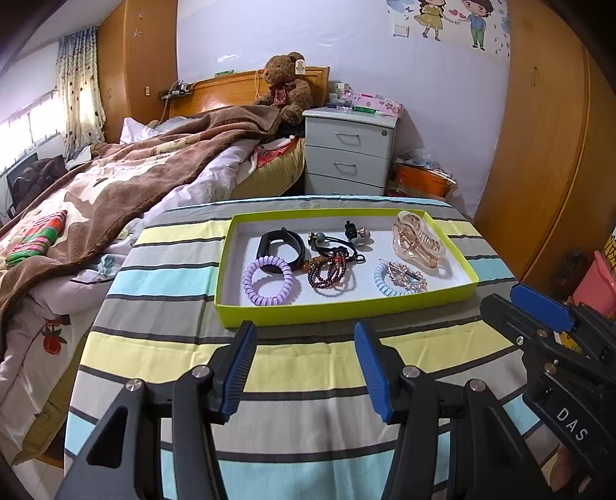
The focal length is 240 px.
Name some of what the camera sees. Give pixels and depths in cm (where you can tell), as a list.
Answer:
- green tray (347, 306): 20.2 cm
- purple hair tie (268, 280)
- striped desk (308, 365): 18.6 cm
- bead bracelet (327, 272)

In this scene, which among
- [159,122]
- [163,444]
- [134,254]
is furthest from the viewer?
[159,122]

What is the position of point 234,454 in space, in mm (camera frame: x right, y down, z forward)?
(-52, 139, 127)

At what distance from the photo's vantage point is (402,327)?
214mm

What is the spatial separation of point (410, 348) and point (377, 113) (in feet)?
3.844

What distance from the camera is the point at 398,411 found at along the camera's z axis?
62 mm

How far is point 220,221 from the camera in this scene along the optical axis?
34.3 centimetres

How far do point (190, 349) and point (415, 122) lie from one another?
146.9 cm

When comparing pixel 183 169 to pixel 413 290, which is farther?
pixel 183 169

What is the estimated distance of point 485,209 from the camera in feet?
3.442

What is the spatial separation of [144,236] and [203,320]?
216 mm

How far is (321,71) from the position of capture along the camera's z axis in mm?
1026

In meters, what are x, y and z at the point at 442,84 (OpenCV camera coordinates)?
(0.767, -1.007, 0.861)

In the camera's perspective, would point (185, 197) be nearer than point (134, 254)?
No

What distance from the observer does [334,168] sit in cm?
101.6

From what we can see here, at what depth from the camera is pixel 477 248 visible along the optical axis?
1.025 feet

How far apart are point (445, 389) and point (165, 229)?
397 millimetres

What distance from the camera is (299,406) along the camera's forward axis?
16.0cm
